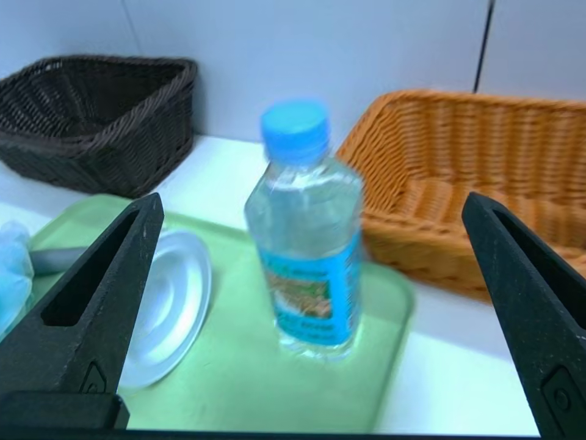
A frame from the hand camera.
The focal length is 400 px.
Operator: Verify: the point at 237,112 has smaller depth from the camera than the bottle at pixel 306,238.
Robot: No.
